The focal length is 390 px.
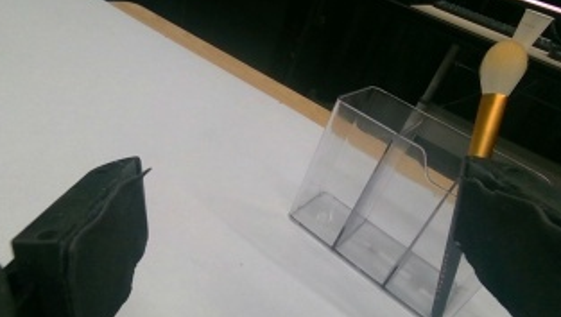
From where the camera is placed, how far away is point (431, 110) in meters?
1.604

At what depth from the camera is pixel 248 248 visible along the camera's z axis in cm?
25.6

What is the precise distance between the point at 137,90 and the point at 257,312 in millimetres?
260

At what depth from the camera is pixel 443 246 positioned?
231mm

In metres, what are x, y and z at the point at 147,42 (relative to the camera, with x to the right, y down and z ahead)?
(-0.172, -0.151, 0.494)

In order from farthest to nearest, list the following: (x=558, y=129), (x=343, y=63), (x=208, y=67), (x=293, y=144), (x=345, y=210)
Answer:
(x=343, y=63), (x=558, y=129), (x=208, y=67), (x=293, y=144), (x=345, y=210)

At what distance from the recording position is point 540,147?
163.0 cm

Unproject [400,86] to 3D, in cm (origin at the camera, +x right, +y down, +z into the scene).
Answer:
(59.9, -36.0, 196.7)

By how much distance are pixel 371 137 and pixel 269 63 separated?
1.474m

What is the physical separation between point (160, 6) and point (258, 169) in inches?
52.55

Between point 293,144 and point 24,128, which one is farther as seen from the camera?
point 293,144

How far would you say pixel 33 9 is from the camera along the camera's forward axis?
46.2 cm

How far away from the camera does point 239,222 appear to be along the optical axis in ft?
0.897

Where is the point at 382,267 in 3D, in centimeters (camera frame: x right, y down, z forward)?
(6.7, 7.2, 26.1)

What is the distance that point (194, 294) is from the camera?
21.4 cm

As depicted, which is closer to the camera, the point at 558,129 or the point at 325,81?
the point at 558,129

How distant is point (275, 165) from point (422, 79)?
1.709 metres

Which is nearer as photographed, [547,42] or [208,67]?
[208,67]

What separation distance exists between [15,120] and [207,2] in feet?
4.571

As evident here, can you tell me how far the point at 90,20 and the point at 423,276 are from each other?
19.21 inches

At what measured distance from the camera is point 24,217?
0.711 feet

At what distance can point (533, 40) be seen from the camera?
112.4 cm

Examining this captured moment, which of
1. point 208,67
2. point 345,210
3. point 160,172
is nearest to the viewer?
point 345,210
